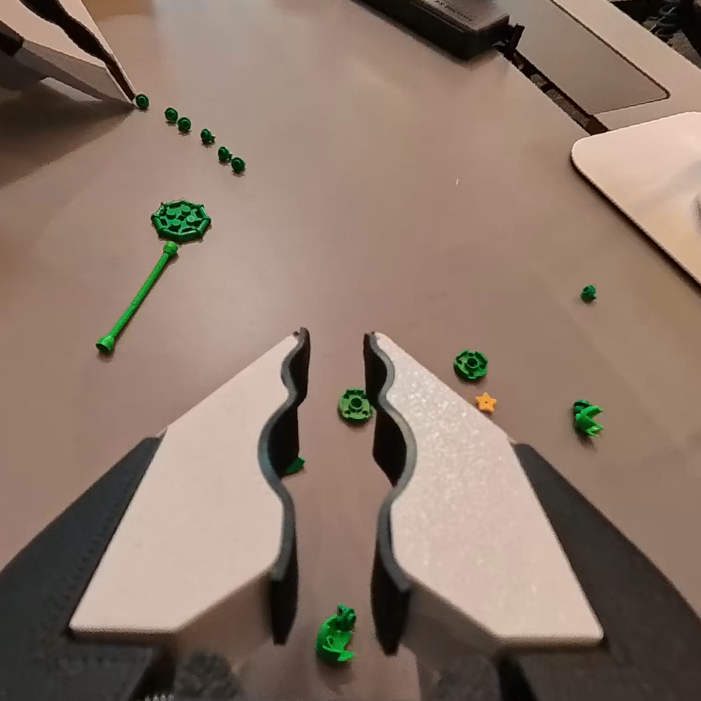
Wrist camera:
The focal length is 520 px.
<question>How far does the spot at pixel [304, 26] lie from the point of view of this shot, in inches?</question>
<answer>16.6 inches</answer>
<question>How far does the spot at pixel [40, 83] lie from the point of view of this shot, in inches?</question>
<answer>13.0 inches</answer>
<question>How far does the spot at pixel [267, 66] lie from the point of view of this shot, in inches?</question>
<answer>15.0 inches</answer>
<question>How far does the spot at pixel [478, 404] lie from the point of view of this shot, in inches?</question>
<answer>9.6 inches</answer>
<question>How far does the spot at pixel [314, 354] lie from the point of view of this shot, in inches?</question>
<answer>9.7 inches</answer>
